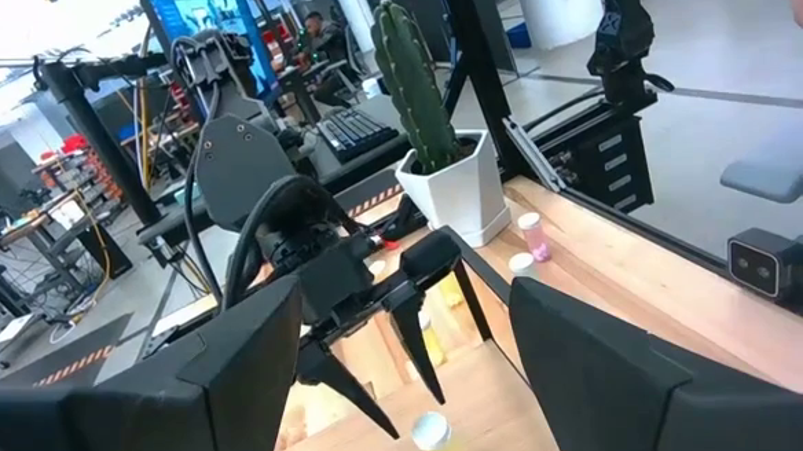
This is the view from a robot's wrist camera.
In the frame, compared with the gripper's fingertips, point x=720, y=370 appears lower.
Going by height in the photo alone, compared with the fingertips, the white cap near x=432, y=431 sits lower.
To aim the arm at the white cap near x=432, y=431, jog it 34 millimetres right and 185 millimetres down.
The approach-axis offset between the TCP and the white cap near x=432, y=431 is 138 millimetres.
